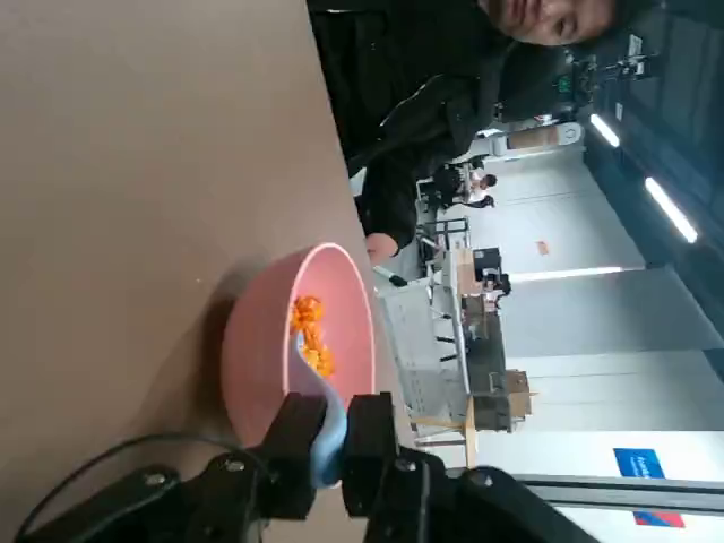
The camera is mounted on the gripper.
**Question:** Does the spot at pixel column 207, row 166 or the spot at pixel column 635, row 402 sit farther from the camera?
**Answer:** the spot at pixel column 635, row 402

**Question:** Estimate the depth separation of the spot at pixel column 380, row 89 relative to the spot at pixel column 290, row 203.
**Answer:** around 18 inches

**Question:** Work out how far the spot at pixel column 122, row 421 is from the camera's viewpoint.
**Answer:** around 7 inches

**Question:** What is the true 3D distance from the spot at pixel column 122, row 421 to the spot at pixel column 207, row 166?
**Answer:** around 5 inches

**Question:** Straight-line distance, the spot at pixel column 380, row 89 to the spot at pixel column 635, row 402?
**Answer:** around 197 inches

